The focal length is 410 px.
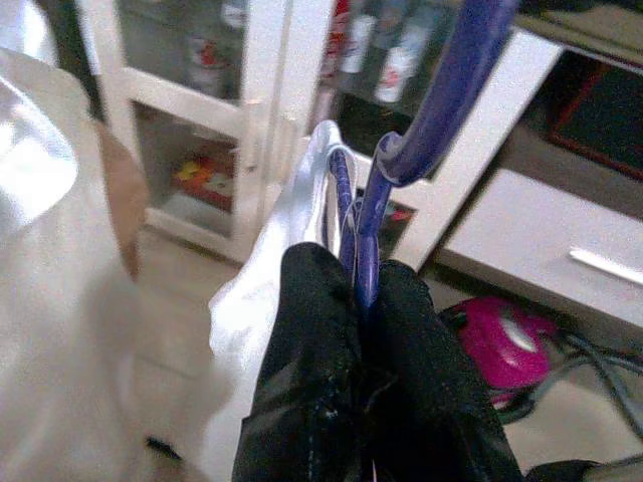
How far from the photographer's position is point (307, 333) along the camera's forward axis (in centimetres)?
6.3

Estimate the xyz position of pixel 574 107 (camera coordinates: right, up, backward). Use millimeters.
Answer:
(365, 185, -578)

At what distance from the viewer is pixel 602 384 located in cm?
104.7

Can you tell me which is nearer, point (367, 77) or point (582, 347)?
point (367, 77)

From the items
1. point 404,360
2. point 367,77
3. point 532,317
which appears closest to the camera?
point 404,360

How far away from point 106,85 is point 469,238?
74.9cm

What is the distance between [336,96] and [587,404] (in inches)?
38.14

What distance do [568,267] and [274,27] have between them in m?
0.643

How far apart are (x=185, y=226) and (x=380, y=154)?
98.3 centimetres

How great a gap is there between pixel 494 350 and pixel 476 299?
0.409 feet

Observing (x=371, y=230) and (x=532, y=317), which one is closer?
(x=371, y=230)

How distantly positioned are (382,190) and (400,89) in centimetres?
60.8

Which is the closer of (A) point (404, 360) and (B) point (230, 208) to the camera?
(A) point (404, 360)

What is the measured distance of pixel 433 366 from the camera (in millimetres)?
62

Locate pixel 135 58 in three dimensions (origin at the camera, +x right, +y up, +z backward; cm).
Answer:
(-34.4, 32.8, -74.4)

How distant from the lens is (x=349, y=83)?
63.8 cm

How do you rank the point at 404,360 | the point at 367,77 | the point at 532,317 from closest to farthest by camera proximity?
the point at 404,360, the point at 367,77, the point at 532,317

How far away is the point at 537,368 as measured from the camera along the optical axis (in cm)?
85.0

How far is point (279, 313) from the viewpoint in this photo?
7.1cm

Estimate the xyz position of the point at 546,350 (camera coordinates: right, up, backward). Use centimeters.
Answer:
(53.6, -27.4, -95.7)

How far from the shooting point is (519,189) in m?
0.640

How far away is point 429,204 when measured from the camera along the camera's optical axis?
69.8cm

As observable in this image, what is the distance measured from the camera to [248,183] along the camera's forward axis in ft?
2.641
